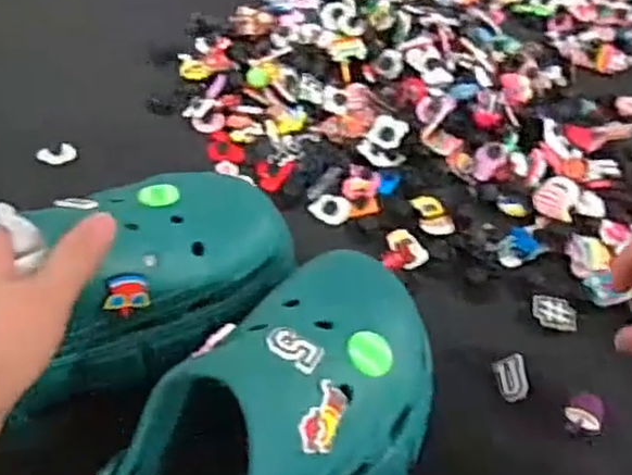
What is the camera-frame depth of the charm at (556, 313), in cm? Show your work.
Edge pixels: (531, 313), (577, 313)
True size parallel to the image plane ~ 3.0 cm
Apparent size = 577 - 531 = 46 px
Focal length ~ 710 px
Distance = focal length * true size / apparent size = 710 * 3.0 / 46 = 46.3 cm
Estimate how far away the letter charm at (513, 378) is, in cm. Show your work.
Edge pixels: (505, 356), (518, 402)
True size parallel to the image plane ~ 2.9 cm
Apparent size = sqrt((518 - 505)**2 + (402 - 356)**2) = 48 px
Distance = focal length * true size / apparent size = 710 * 2.9 / 48 = 42.9 cm
